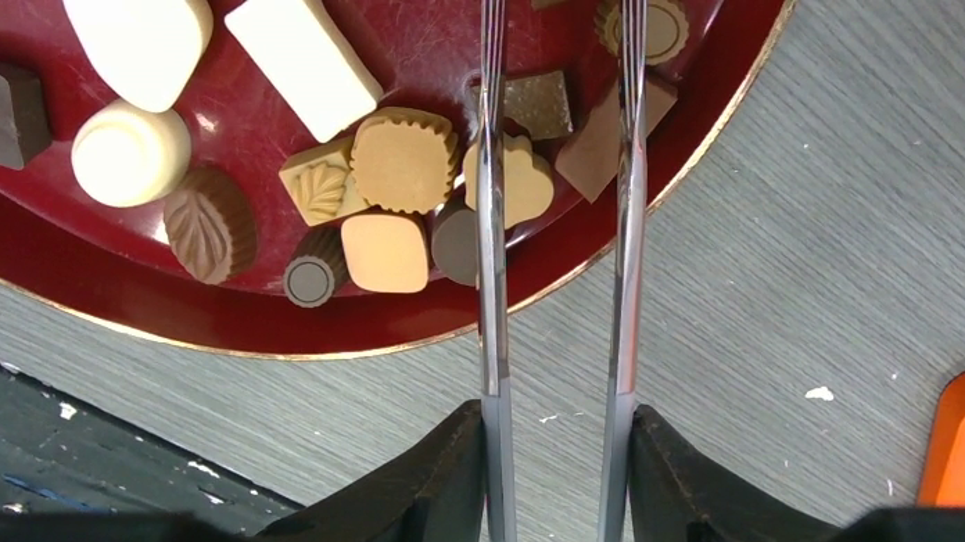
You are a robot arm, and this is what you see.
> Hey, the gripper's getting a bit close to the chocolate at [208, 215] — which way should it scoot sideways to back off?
Right.
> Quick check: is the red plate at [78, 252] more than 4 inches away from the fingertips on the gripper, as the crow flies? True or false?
True.
